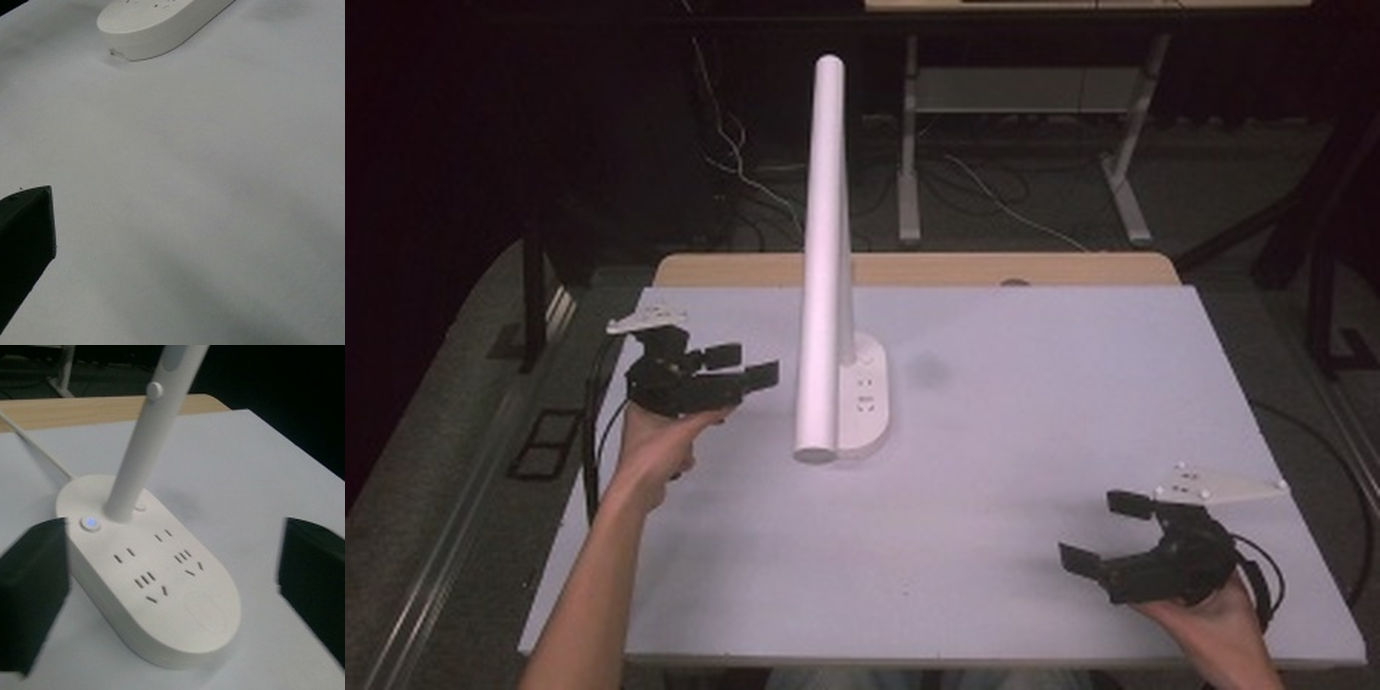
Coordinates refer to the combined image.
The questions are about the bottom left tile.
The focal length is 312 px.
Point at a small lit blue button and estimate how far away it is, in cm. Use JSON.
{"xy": [89, 522], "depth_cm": 23.8}
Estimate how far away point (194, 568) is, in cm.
24.7
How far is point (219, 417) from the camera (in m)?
0.565
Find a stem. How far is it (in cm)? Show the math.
Position in the image: (144, 453)
Edge pixels: (137, 422), (166, 435)
Size in pixels = sqrt((166 - 137)^2 + (435 - 422)^2) = 32 px
Real size: about 2.0 cm
Depth = focal length * real size / size in pixels = 312 * 2.0 / 32 = 19.5 cm
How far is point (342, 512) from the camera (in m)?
0.477
